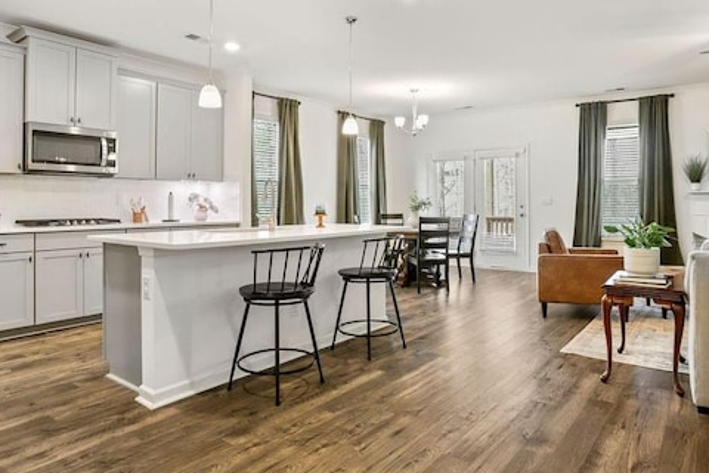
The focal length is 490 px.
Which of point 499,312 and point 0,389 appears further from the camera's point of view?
point 499,312

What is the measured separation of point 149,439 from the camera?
2582mm

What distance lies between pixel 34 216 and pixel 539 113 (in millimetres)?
7015

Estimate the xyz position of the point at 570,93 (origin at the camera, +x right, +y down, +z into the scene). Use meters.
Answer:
(3.28, -2.16, 7.08)

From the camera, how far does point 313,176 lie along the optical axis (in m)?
7.74

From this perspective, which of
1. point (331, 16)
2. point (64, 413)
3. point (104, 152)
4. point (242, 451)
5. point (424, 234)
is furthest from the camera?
point (424, 234)

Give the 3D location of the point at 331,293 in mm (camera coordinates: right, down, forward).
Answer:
(-180, 463, 4137)

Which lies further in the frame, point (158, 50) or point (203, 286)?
point (158, 50)

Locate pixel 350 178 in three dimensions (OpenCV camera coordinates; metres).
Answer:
(-0.05, -0.97, 8.10)

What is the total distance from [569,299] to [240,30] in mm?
4142

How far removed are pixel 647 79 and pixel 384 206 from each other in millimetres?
4502

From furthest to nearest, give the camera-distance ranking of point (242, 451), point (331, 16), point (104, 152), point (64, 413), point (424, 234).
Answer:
point (424, 234) > point (104, 152) > point (331, 16) > point (64, 413) > point (242, 451)

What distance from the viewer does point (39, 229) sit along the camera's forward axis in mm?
4485

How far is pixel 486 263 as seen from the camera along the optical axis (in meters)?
8.63

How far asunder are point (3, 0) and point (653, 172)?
7.57 metres

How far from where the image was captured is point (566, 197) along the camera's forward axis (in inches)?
301

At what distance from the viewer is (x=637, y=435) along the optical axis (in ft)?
8.05

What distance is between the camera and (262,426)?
106 inches

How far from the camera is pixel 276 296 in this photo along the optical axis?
298 centimetres

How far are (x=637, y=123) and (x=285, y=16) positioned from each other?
5462mm

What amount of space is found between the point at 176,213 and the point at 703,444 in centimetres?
557

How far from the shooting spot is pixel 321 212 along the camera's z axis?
441 cm

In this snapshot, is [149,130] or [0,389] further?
[149,130]
